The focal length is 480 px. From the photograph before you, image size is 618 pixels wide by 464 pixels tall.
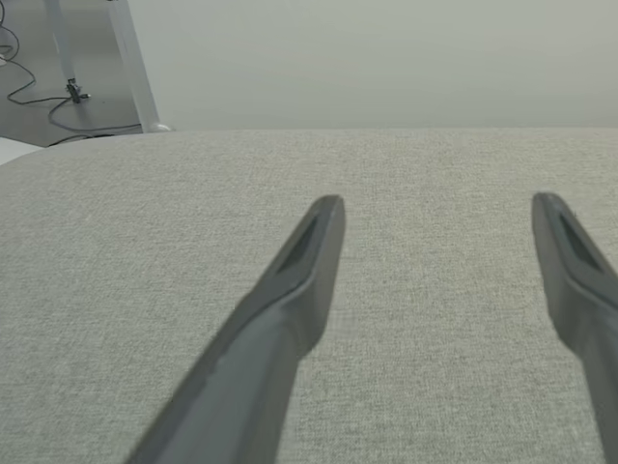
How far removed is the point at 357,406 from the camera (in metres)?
0.210

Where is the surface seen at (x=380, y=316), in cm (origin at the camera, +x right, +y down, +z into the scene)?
(3.7, 4.3, 24.3)

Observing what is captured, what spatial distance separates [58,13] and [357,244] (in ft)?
4.396

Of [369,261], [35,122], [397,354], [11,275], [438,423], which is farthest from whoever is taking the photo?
[35,122]

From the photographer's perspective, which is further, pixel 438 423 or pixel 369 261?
pixel 369 261

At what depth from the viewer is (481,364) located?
8.42 inches

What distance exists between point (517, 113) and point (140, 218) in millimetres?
493

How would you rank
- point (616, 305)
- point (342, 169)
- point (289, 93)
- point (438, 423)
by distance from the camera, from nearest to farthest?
point (616, 305) → point (438, 423) → point (342, 169) → point (289, 93)

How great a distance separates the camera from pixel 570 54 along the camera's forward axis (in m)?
0.531

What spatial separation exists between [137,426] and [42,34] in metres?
2.012

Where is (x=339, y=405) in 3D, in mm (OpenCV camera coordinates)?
(14, 74, 211)

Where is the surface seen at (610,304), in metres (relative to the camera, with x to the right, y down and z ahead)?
(0.049, 0.013, 0.071)

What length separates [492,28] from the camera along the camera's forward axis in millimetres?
533

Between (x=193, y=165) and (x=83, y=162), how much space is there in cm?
9.2

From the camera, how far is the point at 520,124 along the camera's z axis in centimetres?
60.4

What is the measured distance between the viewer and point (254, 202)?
0.334m

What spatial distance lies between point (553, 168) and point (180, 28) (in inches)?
19.58

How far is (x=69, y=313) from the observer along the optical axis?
0.274m

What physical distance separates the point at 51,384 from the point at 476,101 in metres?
0.546

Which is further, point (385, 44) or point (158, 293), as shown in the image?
point (385, 44)

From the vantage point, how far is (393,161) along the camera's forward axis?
0.362 m

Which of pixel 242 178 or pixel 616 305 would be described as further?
pixel 242 178

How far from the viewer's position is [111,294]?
282 millimetres
